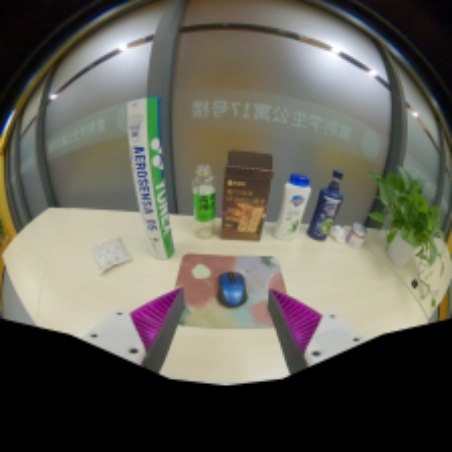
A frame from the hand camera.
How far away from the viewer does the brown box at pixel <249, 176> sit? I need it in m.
around 0.409 m
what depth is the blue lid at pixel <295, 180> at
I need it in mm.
around 428 mm
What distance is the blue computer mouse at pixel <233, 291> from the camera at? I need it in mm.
around 337 mm
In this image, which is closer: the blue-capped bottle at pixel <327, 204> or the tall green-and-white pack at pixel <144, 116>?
the tall green-and-white pack
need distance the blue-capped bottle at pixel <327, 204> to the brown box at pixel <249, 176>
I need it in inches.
around 10.1 in
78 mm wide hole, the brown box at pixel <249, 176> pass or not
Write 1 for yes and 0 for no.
0
